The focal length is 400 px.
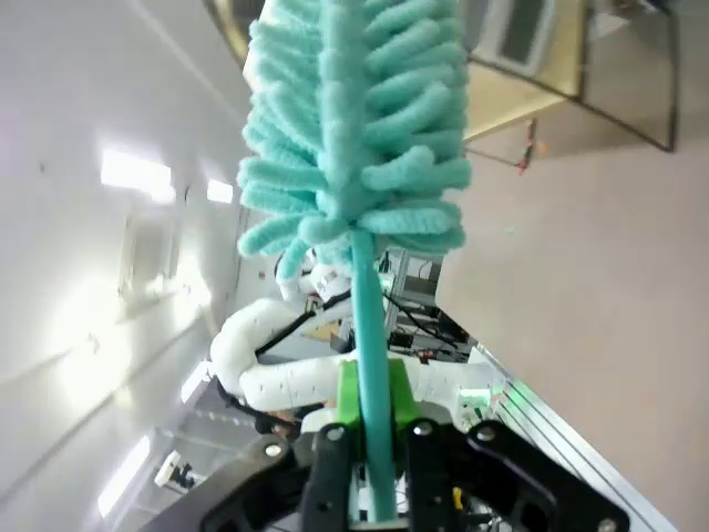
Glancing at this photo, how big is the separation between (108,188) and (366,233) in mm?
2658

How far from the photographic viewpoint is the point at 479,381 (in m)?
0.97

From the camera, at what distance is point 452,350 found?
257.4 cm

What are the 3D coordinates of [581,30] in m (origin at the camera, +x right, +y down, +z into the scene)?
(0.235, -0.254, 0.312)

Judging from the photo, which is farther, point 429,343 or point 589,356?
point 429,343

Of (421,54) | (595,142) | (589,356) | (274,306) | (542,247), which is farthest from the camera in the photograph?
(274,306)

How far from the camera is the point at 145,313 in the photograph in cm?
307.3

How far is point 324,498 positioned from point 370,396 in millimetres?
42

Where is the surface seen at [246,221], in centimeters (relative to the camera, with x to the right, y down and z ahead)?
(-168.8, -82.9, 600.9)

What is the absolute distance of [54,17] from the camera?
3.942 ft

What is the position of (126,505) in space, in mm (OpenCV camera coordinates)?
(-1889, 1915, 2523)

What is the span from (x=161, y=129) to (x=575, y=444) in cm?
320.7

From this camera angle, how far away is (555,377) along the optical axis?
0.52 metres

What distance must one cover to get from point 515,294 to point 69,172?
222.4cm

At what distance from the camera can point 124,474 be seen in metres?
2.73

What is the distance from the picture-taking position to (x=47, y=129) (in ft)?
4.80

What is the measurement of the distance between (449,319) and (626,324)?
89.48 inches

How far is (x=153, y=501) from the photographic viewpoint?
2724 mm

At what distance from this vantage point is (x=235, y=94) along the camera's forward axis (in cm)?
418.6

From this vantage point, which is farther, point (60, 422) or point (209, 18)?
point (209, 18)

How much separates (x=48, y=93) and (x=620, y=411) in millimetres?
2320

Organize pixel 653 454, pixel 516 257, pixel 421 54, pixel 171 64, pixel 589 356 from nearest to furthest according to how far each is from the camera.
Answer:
pixel 421 54 → pixel 653 454 → pixel 589 356 → pixel 516 257 → pixel 171 64

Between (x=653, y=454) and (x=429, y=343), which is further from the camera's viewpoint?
(x=429, y=343)
